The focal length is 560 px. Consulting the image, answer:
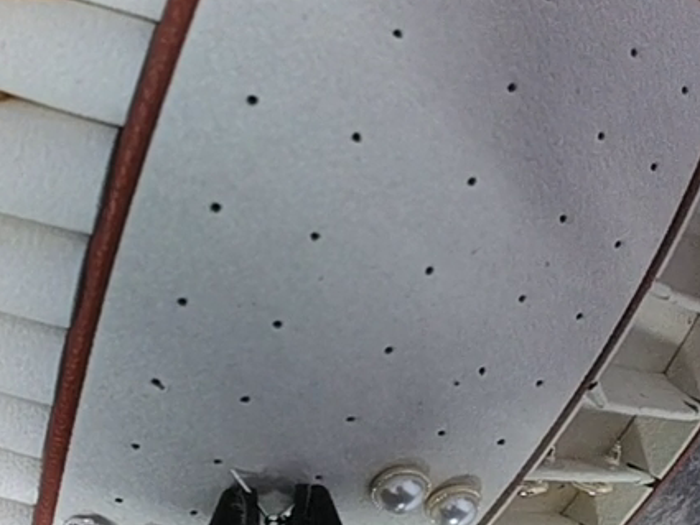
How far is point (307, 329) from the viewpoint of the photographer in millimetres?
82

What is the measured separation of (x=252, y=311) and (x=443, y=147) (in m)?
0.04

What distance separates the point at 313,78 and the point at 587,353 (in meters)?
0.07

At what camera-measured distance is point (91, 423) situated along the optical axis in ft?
0.26

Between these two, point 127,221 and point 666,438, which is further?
point 666,438

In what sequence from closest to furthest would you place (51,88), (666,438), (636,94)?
(51,88)
(636,94)
(666,438)

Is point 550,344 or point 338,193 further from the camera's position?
point 550,344

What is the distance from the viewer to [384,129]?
7.2 centimetres

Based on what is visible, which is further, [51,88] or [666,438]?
[666,438]

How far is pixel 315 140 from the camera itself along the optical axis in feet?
0.23

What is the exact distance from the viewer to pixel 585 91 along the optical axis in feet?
0.25

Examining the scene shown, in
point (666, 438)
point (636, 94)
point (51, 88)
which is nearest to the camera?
point (51, 88)

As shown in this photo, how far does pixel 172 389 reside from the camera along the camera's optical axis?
8.0 cm

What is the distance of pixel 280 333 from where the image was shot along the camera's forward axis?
8.1 centimetres

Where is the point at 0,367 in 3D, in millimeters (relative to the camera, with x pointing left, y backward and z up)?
(51, -72, -17)

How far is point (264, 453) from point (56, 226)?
0.05m

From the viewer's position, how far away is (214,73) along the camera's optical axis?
0.06 meters

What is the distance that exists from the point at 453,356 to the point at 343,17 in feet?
0.18

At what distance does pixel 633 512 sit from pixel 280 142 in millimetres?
143

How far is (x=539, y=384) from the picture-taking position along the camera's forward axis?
0.10 m

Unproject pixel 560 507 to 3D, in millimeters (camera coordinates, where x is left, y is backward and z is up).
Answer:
(-67, -157, -76)

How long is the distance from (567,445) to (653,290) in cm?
6.2

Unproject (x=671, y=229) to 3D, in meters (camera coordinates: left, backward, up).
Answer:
(-0.060, -0.094, 0.005)
